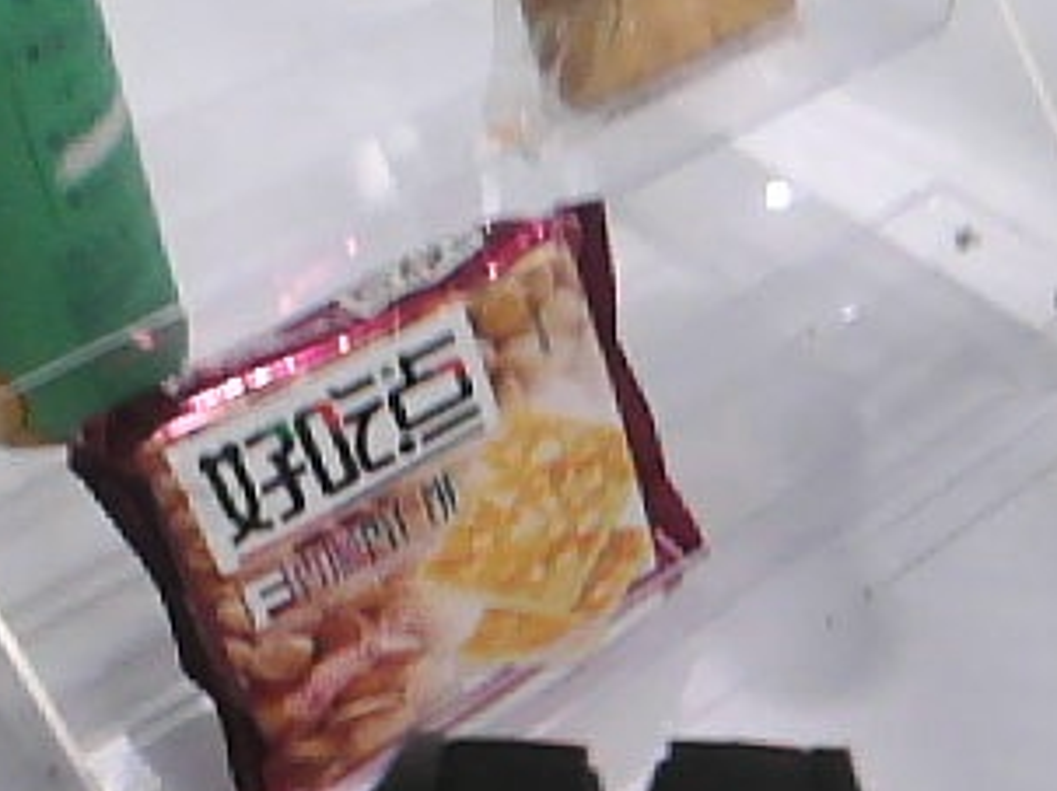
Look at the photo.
In the real world, how wide is the maroon-edged cracker packet in centimeters? Answer: 13.5 cm
